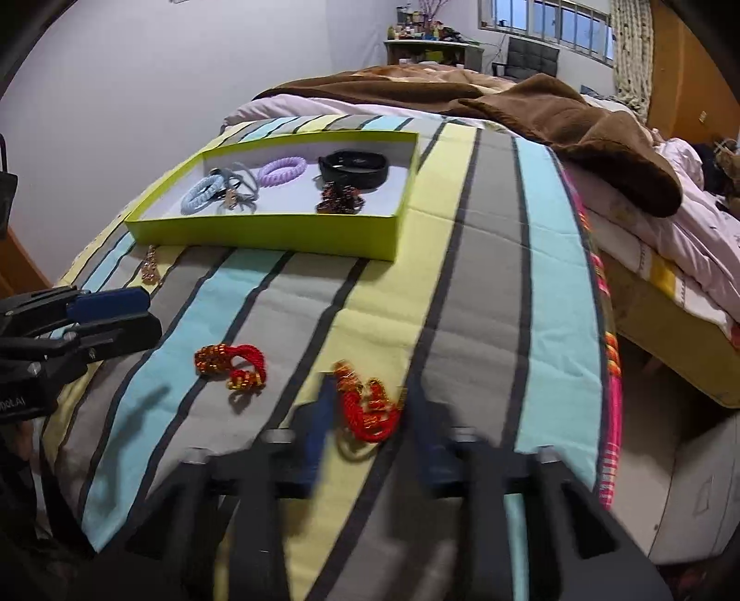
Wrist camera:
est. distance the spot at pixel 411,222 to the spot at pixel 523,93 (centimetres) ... 65.7
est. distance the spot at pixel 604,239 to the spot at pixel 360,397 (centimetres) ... 51.1
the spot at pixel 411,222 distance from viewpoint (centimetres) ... 19.6
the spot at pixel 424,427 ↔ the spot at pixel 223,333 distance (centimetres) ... 12.4
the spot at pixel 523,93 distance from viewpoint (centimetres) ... 47.3
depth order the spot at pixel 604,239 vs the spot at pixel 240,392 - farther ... spot at pixel 604,239
